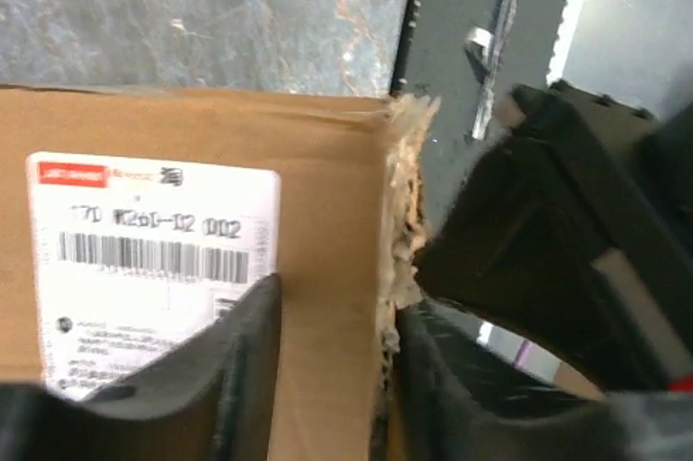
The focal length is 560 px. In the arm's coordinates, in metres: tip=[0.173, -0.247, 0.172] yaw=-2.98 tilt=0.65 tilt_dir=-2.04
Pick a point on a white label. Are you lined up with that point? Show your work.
White label: at (150, 245)
Where the gripper would land if lowered vertically: (332, 284)
Gap right in the picture ≈ -0.043 m
Gap up in the picture ≈ 0.010 m
Picture right, in the arm's axes = (cos(yaw), sin(yaw)) = (cos(-2.98), sin(-2.98)) = (-0.987, -0.161)
Picture up, in the arm's axes = (-sin(yaw), cos(yaw)) = (0.161, -0.987)
Move = gap right × picture right + gap up × picture up = -0.043 × (-0.987, -0.161) + 0.010 × (0.161, -0.987) = (0.044, -0.003) m
Goal = tip + move = (0.173, -0.247) + (0.044, -0.003) = (0.217, -0.250) m
Length of the move = √(0.044² + (-0.003)²) = 0.044 m
Lined up (within 0.02 m)? 0.044 ≥ 0.02, so no
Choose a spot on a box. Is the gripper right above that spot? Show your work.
Box: at (9, 142)
Where the gripper would land if lowered vertically: (332, 284)
Gap right in the picture ≈ -0.074 m
Gap up in the picture ≈ 0.036 m
Picture right, in the arm's axes = (cos(yaw), sin(yaw)) = (cos(-2.98), sin(-2.98)) = (-0.987, -0.161)
Picture up, in the arm's axes = (-sin(yaw), cos(yaw)) = (0.161, -0.987)
Move = gap right × picture right + gap up × picture up = -0.074 × (-0.987, -0.161) + 0.036 × (0.161, -0.987) = (0.079, -0.024) m
Goal = tip + move = (0.173, -0.247) + (0.079, -0.024) = (0.252, -0.271) m
Length of the move = √(0.079² + (-0.024)²) = 0.083 m
Lined up (within 0.02 m)? 0.083 ≥ 0.02, so no
